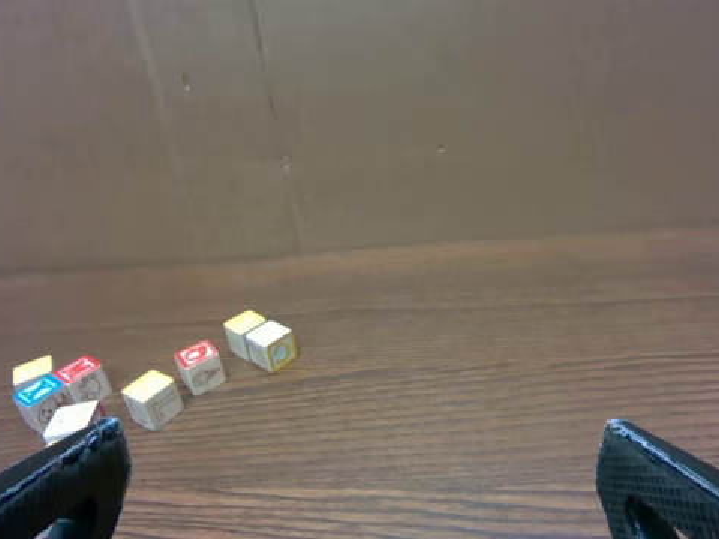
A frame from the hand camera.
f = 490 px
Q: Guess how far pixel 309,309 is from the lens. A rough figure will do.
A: about 51 centimetres
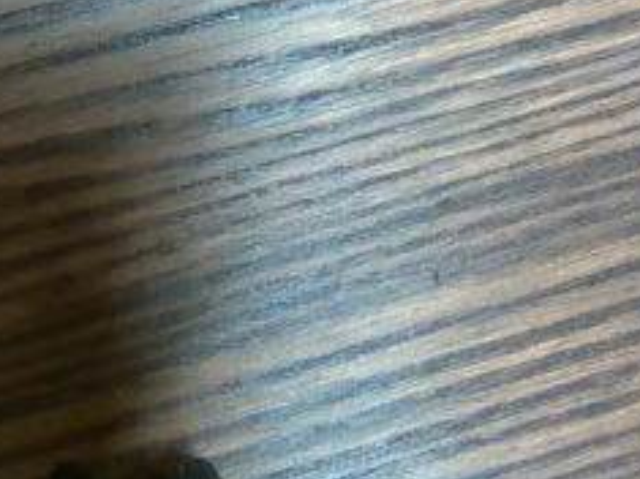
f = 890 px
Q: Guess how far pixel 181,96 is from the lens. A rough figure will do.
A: about 9 centimetres
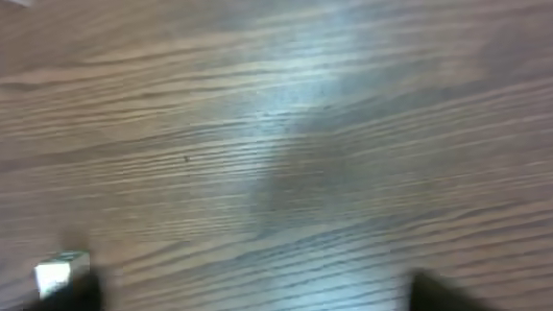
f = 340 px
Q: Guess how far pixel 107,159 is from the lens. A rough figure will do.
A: about 29 centimetres
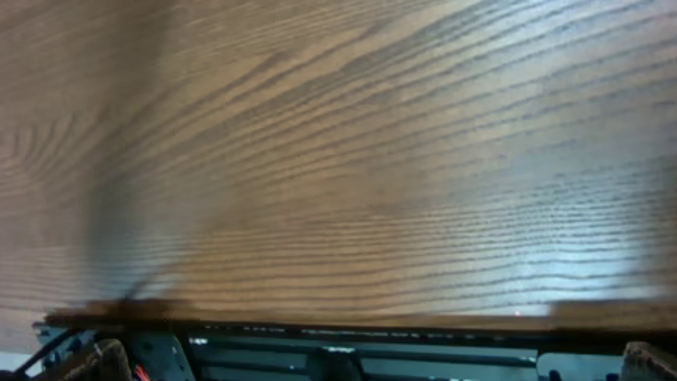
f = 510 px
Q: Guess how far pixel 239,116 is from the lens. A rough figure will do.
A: about 37 centimetres
